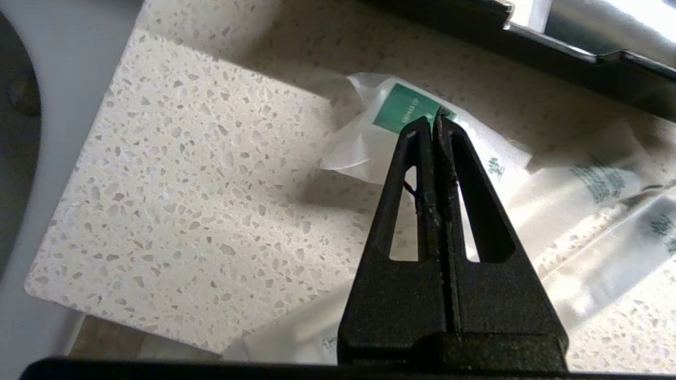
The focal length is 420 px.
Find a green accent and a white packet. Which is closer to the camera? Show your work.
Green accent: pixel (406, 106), depth ≈ 15.7 cm
White packet: pixel (599, 274), depth ≈ 19.5 cm
Depths: 15.7 < 19.5
Closer to the camera: green accent
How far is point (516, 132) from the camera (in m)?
0.203
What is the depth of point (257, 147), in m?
0.191
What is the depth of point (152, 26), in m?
0.189
